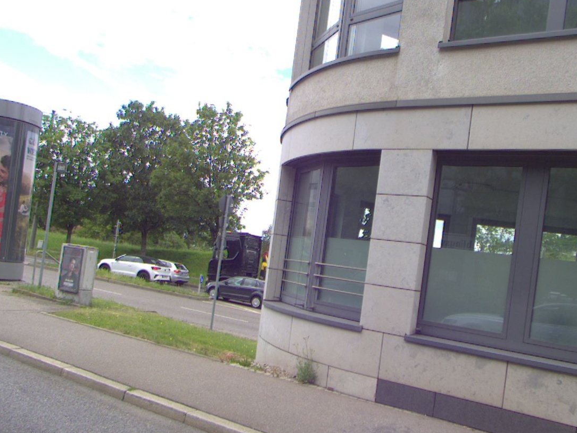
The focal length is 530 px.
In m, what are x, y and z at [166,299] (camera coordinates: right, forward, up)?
(-5.56, 24.16, -3.66)

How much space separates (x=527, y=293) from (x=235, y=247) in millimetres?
26071

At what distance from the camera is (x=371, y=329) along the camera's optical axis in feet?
19.2

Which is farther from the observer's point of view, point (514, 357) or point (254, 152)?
point (254, 152)

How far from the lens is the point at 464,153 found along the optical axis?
5.69 meters

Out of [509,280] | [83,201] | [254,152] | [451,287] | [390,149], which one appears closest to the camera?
[509,280]

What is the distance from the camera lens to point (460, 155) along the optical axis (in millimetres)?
5749

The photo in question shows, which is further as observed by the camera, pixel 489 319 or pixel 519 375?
pixel 489 319

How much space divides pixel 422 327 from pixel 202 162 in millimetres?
28020

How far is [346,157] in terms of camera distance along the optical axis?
21.9 ft

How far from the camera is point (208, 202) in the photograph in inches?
1418

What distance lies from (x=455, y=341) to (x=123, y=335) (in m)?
5.10

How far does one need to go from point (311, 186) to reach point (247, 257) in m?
24.1

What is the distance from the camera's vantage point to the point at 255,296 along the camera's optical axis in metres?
26.8

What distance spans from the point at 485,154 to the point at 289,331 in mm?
3164

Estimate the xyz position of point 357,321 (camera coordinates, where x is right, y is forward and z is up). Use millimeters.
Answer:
(835, 6230, -1219)

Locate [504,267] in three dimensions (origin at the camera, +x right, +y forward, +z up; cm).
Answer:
(226, 536, -50)

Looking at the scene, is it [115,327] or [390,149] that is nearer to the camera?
[390,149]

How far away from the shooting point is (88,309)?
10321mm

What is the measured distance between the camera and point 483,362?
5.11 meters

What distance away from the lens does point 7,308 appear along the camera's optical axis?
9.41 m

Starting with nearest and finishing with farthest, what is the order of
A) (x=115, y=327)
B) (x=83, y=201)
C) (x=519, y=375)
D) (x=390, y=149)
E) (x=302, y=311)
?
(x=519, y=375) < (x=390, y=149) < (x=302, y=311) < (x=115, y=327) < (x=83, y=201)

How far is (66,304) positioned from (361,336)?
7196 millimetres
